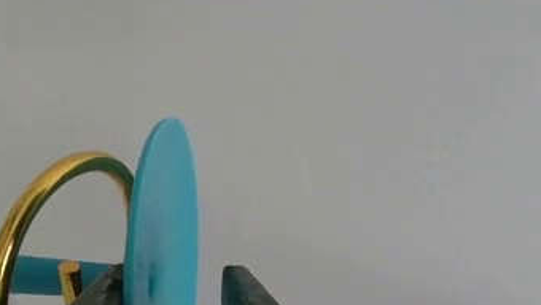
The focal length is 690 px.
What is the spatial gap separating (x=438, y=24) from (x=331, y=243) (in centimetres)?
15.5

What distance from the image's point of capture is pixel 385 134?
1.303 feet

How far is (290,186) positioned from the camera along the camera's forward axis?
0.43m

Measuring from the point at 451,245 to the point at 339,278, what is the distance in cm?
7.5

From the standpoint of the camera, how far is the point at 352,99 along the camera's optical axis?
1.281 feet

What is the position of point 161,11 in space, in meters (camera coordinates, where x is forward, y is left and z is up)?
(0.387, 0.062, 0.079)

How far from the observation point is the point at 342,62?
0.38 metres

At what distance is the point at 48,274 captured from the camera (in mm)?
150

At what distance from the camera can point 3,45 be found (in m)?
0.42

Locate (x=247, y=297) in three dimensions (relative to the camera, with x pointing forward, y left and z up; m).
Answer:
(0.115, 0.004, -0.024)

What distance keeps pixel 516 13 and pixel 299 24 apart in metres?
0.10

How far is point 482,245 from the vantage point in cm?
42.3

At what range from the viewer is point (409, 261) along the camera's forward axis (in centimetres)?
43.9

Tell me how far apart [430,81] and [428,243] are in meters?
0.11

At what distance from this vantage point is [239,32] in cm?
38.4

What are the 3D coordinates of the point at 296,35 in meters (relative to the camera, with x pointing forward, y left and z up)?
(0.377, -0.013, 0.062)
